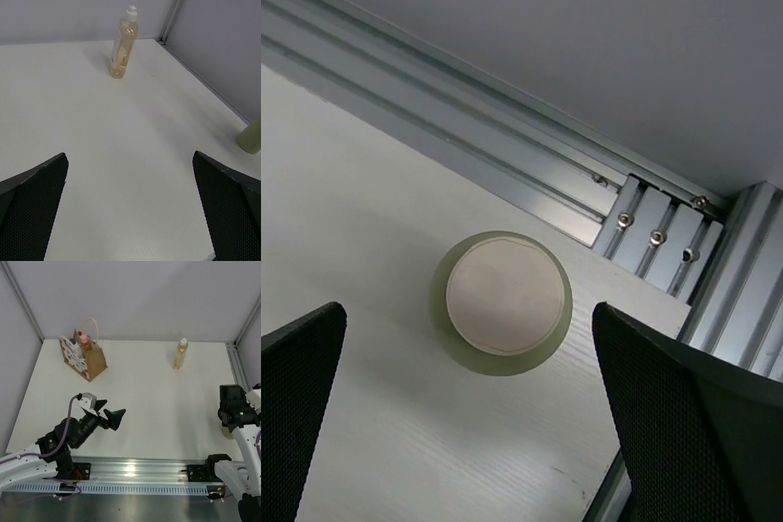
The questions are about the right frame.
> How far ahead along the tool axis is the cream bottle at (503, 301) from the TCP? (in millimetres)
11 mm
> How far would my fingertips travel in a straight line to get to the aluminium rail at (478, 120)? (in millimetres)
254 mm
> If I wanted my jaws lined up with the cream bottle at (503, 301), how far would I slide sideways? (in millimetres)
Right by 13 mm
